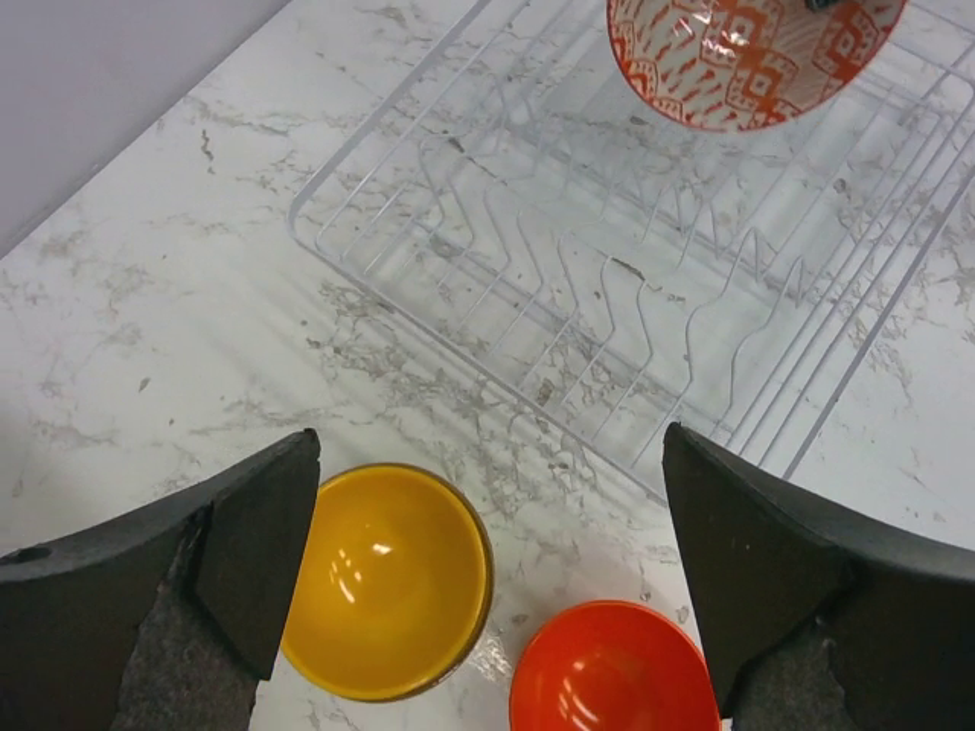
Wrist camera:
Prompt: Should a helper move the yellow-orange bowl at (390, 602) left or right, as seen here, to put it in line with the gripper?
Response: Right.

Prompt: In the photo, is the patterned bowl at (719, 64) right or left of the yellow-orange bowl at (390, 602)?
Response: Right.

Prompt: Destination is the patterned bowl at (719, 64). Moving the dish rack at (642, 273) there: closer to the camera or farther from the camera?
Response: Closer.

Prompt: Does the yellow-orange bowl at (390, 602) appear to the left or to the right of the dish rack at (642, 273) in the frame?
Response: Left.

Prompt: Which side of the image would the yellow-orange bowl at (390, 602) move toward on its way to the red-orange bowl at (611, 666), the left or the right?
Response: Right.

